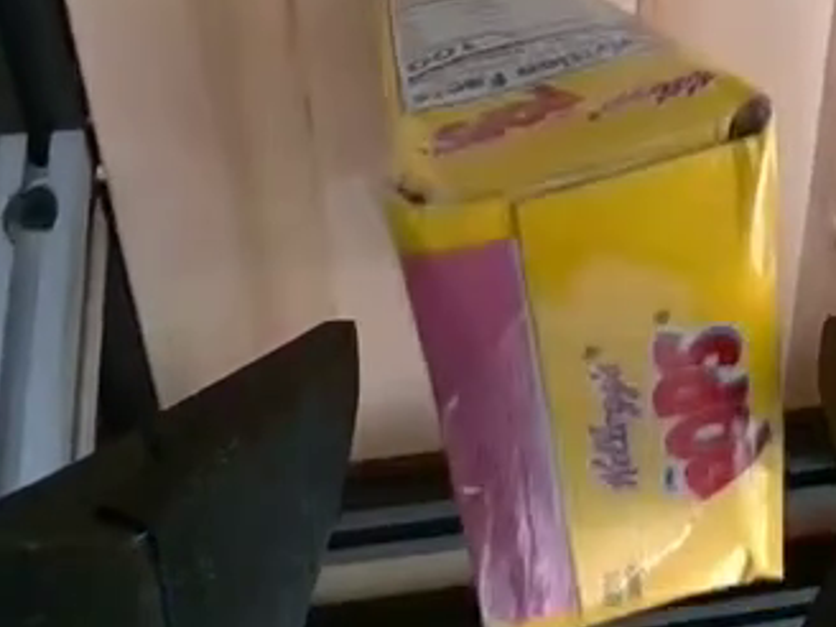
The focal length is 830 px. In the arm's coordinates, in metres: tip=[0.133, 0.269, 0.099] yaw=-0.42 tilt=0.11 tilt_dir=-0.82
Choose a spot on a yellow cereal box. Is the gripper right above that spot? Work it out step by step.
Yellow cereal box: pixel (582, 299)
Where the gripper would land: (602, 350)
Offset right in the image ≈ -0.005 m
Offset up in the image ≈ 0.016 m
Image right, in the arm's axes = (cos(yaw), sin(yaw)) = (cos(-0.42), sin(-0.42)) = (0.913, -0.408)
Image up, in the arm's axes = (-sin(yaw), cos(yaw)) = (0.408, 0.913)
Move = offset right * image right + offset up * image up = -0.005 * (0.913, -0.408) + 0.016 * (0.408, 0.913) = (0.002, 0.017) m
Target = tip + move = (0.133, 0.269) + (0.002, 0.017) = (0.135, 0.286) m
Length of the move = sqrt(0.002^2 + 0.017^2) = 0.017 m
Lined up (within 0.02 m)? 0.017 < 0.02, so yes
